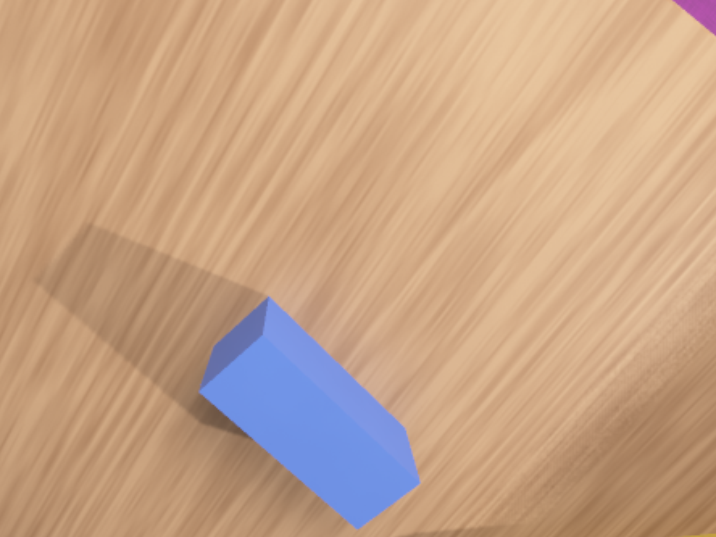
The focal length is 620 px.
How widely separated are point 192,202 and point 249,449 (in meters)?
0.123

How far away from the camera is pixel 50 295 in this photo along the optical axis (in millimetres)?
262

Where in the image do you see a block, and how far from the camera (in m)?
[310, 415], 0.242 m

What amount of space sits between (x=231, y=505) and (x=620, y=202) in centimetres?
23.1

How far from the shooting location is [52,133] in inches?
9.54

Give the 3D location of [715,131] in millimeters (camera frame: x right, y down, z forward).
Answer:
(143, -54, 265)

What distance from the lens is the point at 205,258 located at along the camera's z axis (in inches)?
10.35

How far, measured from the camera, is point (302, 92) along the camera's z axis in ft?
0.808

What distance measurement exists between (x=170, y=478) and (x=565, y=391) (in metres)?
0.197

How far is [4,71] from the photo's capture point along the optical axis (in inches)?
9.22

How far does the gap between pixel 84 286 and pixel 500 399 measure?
7.80 inches

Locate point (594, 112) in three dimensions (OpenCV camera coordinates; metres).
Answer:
(0.093, -0.061, 0.259)

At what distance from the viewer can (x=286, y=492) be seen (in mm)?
303

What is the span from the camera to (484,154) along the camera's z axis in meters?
0.260

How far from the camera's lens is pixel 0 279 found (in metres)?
0.258
